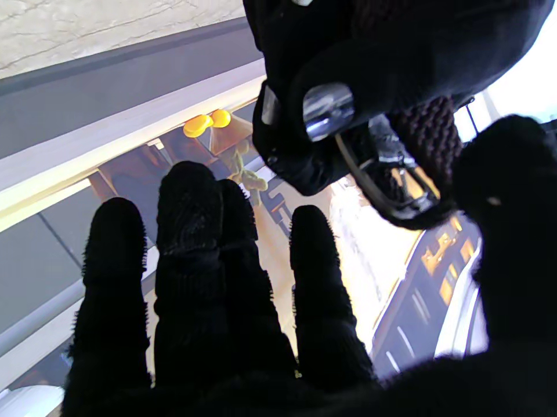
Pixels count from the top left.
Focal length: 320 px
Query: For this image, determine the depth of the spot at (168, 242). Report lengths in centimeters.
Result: around 8.2 centimeters
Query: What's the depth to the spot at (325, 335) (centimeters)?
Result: around 10.4 centimeters
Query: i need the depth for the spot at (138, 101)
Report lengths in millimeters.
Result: around 437 millimeters
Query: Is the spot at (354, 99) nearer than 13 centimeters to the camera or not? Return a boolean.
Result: true
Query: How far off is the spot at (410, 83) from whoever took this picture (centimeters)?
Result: around 9.0 centimeters
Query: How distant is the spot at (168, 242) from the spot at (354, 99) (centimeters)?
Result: around 6.5 centimeters
